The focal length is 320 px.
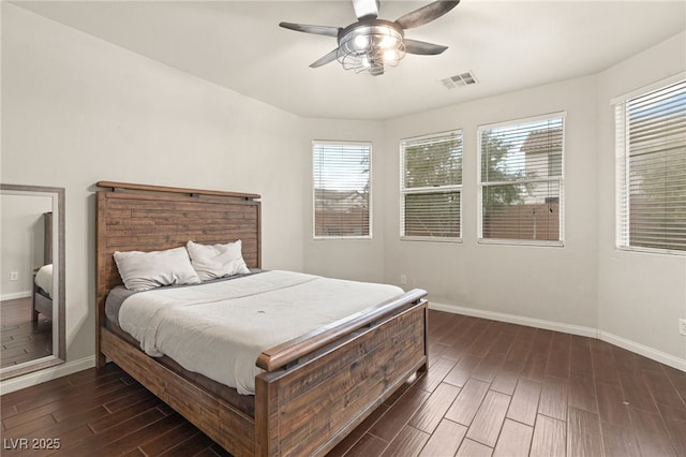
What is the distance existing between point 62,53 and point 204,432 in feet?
9.70

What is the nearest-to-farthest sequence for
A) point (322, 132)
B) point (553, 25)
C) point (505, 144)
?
point (553, 25) → point (505, 144) → point (322, 132)

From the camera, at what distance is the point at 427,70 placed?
322 cm

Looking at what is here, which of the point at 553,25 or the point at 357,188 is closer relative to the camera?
the point at 553,25

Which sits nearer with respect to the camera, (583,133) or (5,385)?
(5,385)

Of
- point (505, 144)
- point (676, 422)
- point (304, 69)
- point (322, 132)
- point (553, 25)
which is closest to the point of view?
point (676, 422)

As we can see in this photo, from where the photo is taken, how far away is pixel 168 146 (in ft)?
10.3

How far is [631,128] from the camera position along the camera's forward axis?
3059mm

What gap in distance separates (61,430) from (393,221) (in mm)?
3954

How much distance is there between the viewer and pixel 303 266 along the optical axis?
4613 millimetres

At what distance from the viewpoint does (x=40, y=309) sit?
96.8 inches

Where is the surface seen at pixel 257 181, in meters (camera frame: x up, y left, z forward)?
(0.58, 1.07, 4.04)

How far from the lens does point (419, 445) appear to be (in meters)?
1.74

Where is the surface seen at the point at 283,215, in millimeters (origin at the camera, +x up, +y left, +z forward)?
(181, 804, 4359)

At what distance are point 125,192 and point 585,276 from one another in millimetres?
4588

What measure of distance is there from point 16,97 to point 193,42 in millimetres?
1316

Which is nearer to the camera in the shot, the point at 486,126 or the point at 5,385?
the point at 5,385

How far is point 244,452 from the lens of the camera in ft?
4.75

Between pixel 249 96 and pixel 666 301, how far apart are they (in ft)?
15.1

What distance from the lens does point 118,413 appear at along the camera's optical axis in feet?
6.64

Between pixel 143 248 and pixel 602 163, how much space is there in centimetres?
455

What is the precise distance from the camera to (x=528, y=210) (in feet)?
12.3

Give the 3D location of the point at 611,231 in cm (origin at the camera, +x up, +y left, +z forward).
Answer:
(-3, -267, 321)
